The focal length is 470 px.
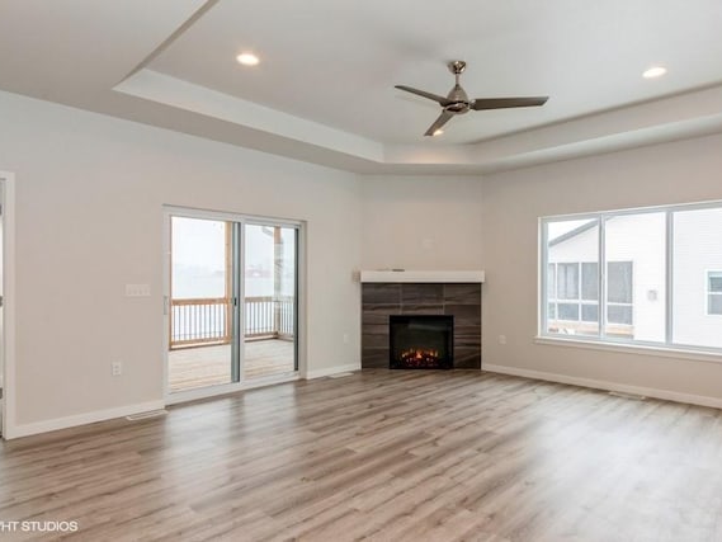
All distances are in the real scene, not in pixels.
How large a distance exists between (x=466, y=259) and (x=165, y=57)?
4.51m

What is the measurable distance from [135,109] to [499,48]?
3.11 m

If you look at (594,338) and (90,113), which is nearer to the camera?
(90,113)

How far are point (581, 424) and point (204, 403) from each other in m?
3.64

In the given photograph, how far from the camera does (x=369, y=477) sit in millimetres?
3038

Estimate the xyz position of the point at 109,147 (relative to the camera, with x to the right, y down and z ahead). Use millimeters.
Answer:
(-2314, -1134, 4378)

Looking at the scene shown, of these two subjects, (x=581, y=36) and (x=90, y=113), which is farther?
(x=90, y=113)

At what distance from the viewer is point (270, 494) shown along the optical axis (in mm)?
2821

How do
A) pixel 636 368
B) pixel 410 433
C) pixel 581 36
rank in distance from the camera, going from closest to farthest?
pixel 581 36 → pixel 410 433 → pixel 636 368

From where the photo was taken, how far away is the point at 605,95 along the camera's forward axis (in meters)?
4.31

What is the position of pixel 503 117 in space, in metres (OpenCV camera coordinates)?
(1.51, -1.62, 4.90)

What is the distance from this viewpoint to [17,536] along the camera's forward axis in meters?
2.39

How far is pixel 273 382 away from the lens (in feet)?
18.8

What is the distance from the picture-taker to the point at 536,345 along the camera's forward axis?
6.06 m

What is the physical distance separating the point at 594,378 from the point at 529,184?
8.46ft

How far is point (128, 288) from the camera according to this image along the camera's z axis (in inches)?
177

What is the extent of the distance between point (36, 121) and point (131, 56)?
1.41 meters

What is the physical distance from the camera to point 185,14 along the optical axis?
2.68m

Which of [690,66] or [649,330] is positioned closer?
[690,66]

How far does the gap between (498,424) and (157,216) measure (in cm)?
379

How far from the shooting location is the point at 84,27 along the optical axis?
111 inches

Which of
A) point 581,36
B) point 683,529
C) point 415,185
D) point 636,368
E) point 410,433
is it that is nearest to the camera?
point 683,529

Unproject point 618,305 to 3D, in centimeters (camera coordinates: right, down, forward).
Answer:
(306, 41, 547)
